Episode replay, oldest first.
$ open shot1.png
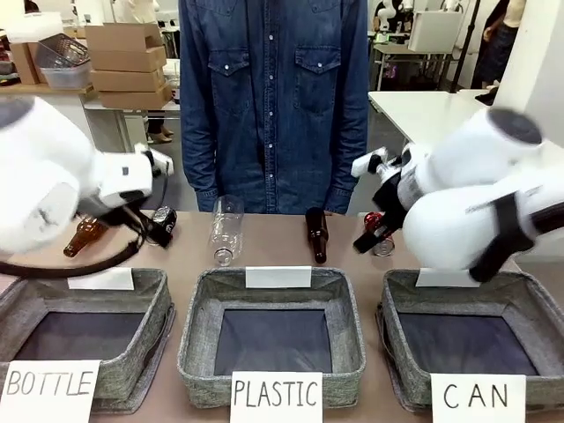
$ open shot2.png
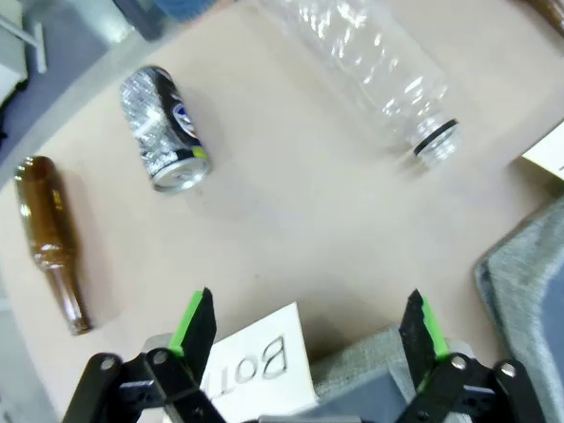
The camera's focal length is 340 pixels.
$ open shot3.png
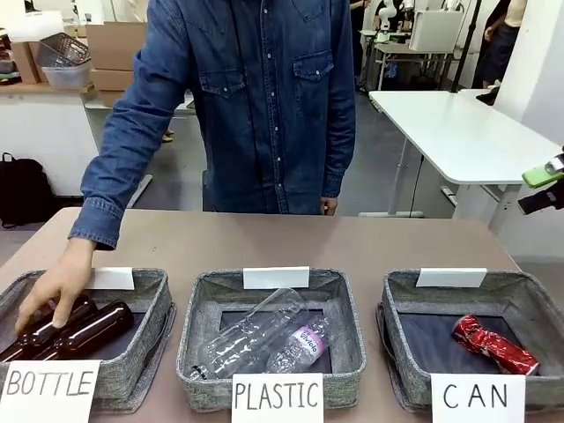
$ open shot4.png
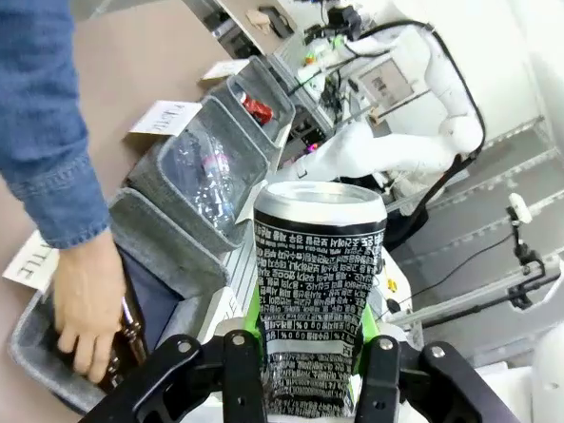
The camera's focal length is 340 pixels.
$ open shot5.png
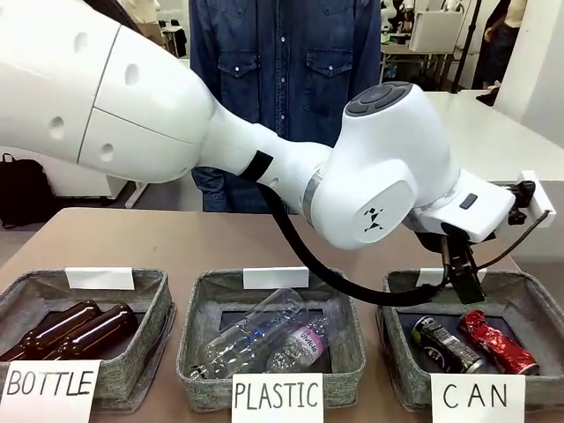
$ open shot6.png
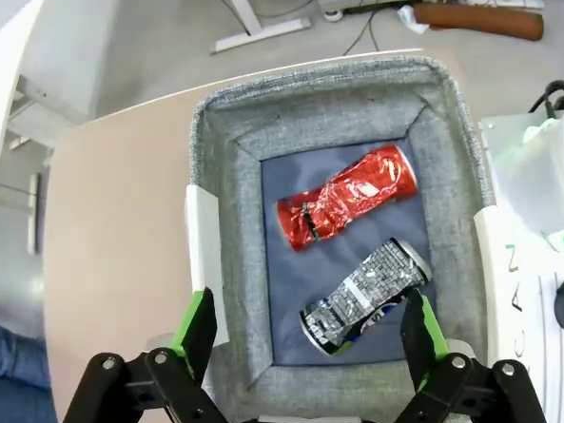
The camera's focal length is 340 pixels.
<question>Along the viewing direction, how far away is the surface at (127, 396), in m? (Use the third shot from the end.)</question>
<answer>0.079 metres</answer>
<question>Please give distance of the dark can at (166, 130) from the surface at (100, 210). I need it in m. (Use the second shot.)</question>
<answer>0.112 metres</answer>
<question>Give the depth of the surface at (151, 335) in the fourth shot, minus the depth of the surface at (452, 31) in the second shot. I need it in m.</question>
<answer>0.269 metres</answer>
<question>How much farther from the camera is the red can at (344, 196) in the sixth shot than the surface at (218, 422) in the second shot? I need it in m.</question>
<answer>0.235 metres</answer>
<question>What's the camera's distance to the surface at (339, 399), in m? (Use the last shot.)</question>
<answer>0.278 metres</answer>
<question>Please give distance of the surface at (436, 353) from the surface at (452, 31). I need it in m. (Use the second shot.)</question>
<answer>0.277 metres</answer>
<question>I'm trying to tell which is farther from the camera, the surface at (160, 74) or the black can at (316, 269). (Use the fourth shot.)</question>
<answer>the surface at (160, 74)</answer>
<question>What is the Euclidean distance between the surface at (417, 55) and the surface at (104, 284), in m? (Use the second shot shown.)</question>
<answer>0.340 metres</answer>
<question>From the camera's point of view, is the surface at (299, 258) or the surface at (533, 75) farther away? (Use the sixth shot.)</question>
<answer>the surface at (533, 75)</answer>
